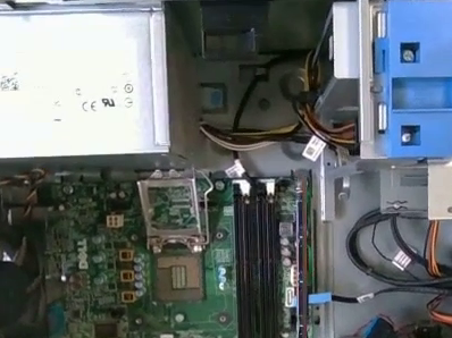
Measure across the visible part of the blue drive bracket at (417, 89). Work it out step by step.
True size ≈ 8.2 cm
Endpoints: (417, 0), (417, 158)
Size in the image = 158 - 0 = 158 px
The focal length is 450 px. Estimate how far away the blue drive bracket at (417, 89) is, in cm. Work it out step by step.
Depth = focal length * true size / size in the image = 450 * 8.2 / 158 = 23.4 cm
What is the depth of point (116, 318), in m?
0.397
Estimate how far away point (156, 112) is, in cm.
24.6
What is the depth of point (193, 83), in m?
0.351
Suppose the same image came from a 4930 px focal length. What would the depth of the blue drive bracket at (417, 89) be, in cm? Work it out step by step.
Depth = focal length * true size / size in the image = 4930 * 8.2 / 158 = 255.9 cm
